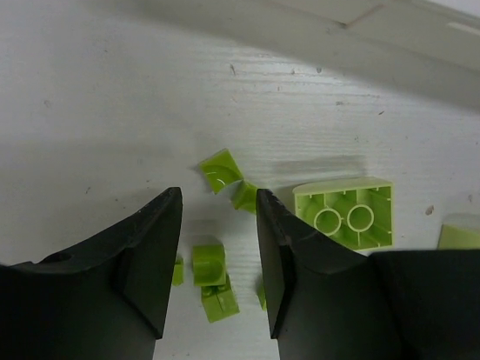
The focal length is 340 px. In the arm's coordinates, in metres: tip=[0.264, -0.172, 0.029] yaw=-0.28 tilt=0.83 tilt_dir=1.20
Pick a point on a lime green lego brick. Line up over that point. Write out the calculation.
Lime green lego brick: at (220, 169)
Where the gripper would land: (221, 190)
Offset right in the image ≈ -0.001 m
Offset up in the image ≈ 0.010 m
Image right, in the arm's axes = (cos(yaw), sin(yaw)) = (cos(-0.28), sin(-0.28)) = (0.961, -0.276)
Image up, in the arm's axes = (-sin(yaw), cos(yaw)) = (0.276, 0.961)
Move = offset right × image right + offset up × image up = -0.001 × (0.961, -0.276) + 0.010 × (0.276, 0.961) = (0.002, 0.010) m
Target = tip + move = (0.264, -0.172) + (0.002, 0.010) = (0.266, -0.162) m
Length of the move = √(0.002² + 0.010²) = 0.010 m
Lined up to begin with (within 0.02 m)? 0.010 < 0.02, so yes
